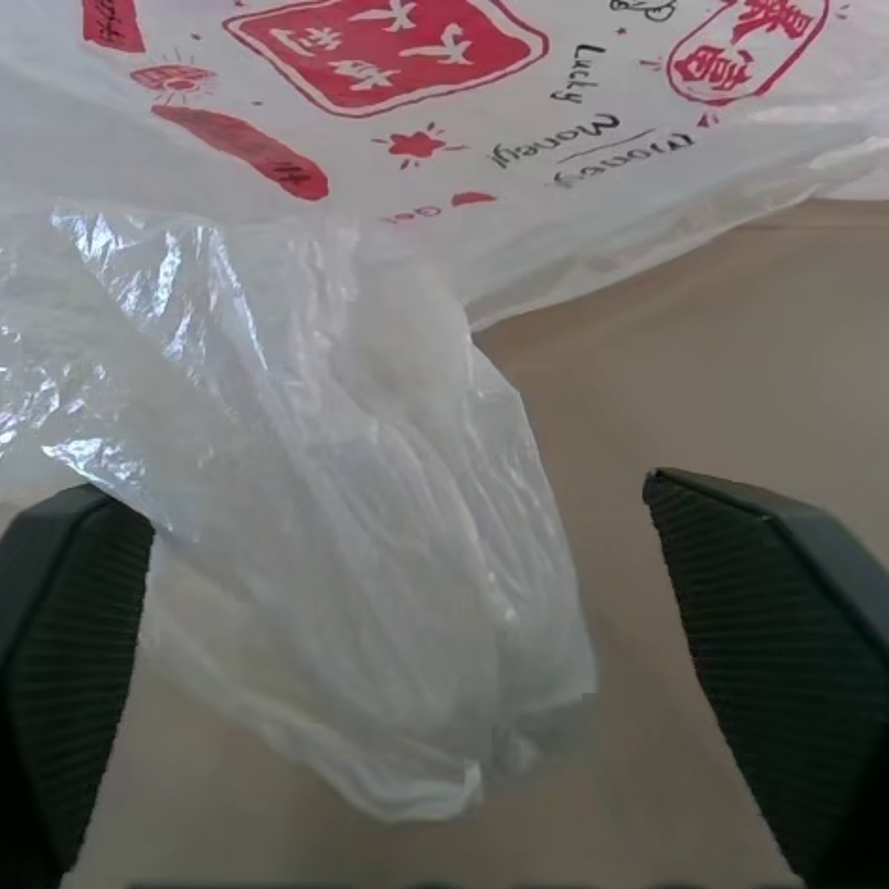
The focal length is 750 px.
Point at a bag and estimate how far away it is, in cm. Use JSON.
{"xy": [187, 236], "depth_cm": 11.0}
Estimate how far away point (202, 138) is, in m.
0.190
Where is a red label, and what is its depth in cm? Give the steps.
Pixel: (364, 57)
Opposite edges: (264, 58), (541, 58)
Size in the image = 541 - 264 = 277 px
Real size: about 8.5 cm
Depth = focal length * real size / size in the image = 750 * 8.5 / 277 = 23.0 cm
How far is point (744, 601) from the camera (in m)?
0.081
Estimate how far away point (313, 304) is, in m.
0.107
